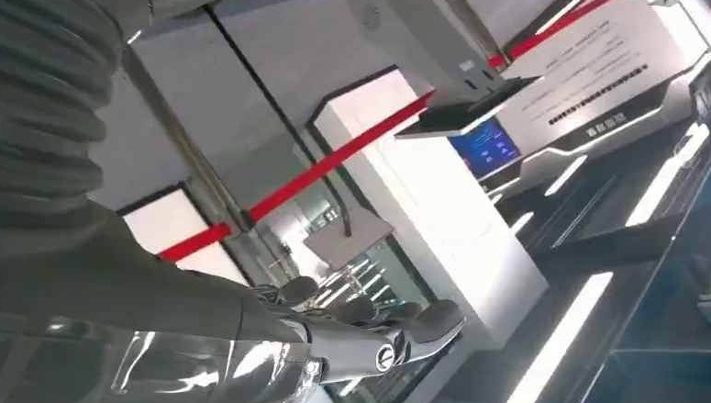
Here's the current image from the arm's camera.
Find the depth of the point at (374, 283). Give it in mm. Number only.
3832
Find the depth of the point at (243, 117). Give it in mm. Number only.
2424
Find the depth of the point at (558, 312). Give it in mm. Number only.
2942
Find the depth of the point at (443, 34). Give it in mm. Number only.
1342
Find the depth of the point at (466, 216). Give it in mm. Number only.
3387
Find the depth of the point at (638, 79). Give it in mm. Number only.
4511
